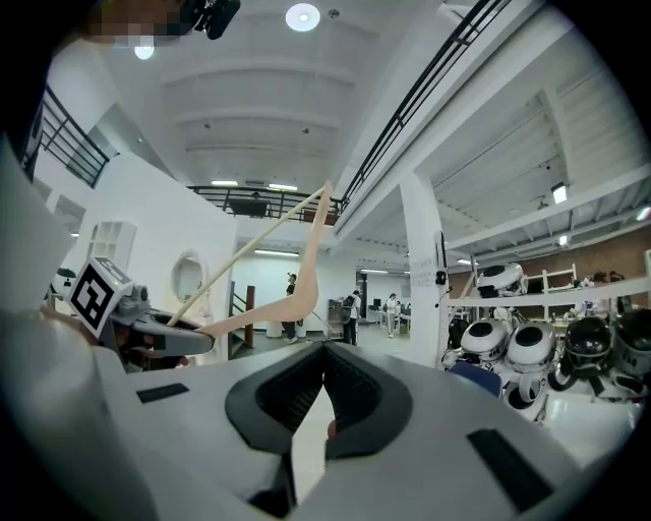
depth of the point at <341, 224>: 302 cm
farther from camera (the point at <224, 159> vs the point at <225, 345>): The point at <224, 159>
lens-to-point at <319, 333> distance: 428 cm
